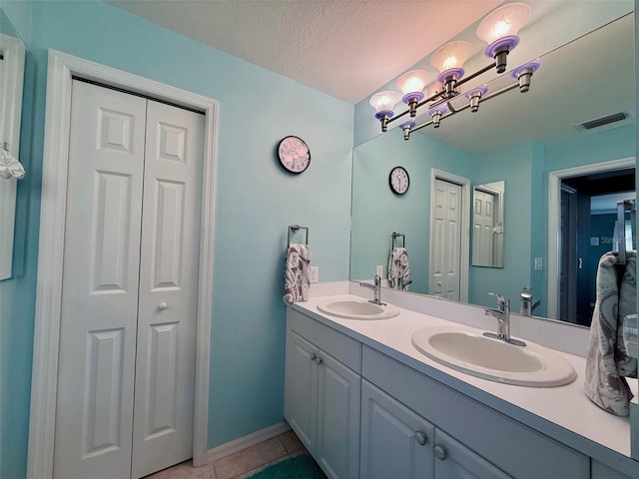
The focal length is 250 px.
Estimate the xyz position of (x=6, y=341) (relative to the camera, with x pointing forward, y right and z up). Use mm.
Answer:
(975, -1229, -402)

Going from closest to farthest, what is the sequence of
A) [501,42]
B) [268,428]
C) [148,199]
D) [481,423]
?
[481,423] → [501,42] → [148,199] → [268,428]

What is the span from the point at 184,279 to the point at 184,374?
53 cm

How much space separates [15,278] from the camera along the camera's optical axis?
1002mm

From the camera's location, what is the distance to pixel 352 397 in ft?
3.52

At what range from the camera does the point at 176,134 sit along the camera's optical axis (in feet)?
4.54

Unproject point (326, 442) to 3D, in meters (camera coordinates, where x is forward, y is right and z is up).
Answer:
(1.21, 0.04, -0.99)

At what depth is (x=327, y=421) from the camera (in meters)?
1.21

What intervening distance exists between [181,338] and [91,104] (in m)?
1.26

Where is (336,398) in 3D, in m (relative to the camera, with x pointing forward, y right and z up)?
(1.16, 0.08, -0.75)

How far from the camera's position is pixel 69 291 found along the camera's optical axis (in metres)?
1.15

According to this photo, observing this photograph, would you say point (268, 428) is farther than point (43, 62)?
Yes

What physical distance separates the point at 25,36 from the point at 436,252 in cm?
213

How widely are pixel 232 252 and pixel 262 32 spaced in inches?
47.3

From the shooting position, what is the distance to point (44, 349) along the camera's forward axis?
106cm

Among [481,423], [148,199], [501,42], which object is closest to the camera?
[481,423]

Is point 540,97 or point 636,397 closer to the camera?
point 636,397

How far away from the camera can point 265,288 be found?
1.58m

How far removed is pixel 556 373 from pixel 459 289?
1.93 feet

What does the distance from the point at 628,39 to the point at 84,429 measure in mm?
2684

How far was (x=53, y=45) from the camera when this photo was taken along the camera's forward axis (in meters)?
1.08

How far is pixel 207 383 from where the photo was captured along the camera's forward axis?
139 cm
